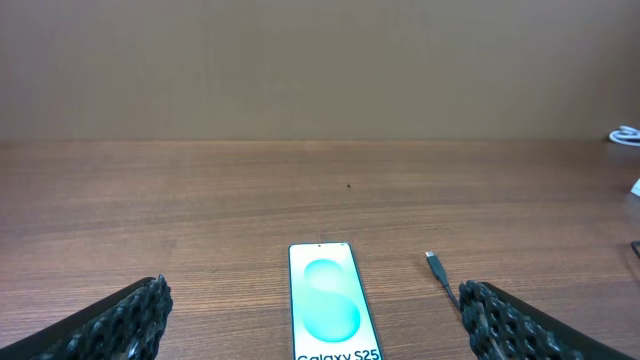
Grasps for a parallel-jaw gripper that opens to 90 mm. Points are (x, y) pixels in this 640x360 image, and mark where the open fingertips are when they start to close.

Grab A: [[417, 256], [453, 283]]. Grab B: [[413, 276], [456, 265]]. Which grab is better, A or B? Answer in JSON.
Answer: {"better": "B", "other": "slips"}

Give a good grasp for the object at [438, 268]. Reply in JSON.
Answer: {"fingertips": [[420, 272], [449, 267]]}

